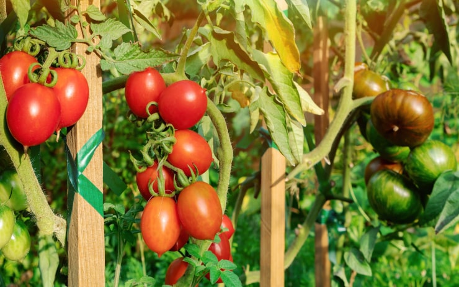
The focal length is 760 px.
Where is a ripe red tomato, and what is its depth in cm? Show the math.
Location: (71, 95)
Edges: (70, 68), (71, 125)
Span in pixels = sqrt((71 - 70)^2 + (125 - 68)^2) = 57 px
Actual span ≈ 5.6 cm
Depth = focal length * actual span / span in pixels = 760 * 5.6 / 57 = 74.7 cm
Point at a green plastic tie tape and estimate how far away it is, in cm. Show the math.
Location: (81, 178)
Edges: (69, 220), (98, 130)
Span in pixels = sqrt((98 - 69)^2 + (220 - 130)^2) = 95 px
Actual span ≈ 10.0 cm
Depth = focal length * actual span / span in pixels = 760 * 10.0 / 95 = 80.0 cm
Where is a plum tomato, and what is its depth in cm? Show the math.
Location: (33, 113)
Edges: (26, 146), (39, 84)
Span in pixels = sqrt((39 - 26)^2 + (146 - 84)^2) = 63 px
Actual span ≈ 6.1 cm
Depth = focal length * actual span / span in pixels = 760 * 6.1 / 63 = 73.6 cm
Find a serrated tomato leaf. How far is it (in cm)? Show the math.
Location: (56, 35)
Edges: (30, 31), (76, 37)
Span in pixels = sqrt((76 - 30)^2 + (37 - 31)^2) = 46 px
Actual span ≈ 4.8 cm
Depth = focal length * actual span / span in pixels = 760 * 4.8 / 46 = 79.3 cm
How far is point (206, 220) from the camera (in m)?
0.779
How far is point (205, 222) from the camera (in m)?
0.780
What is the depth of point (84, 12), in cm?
78.8
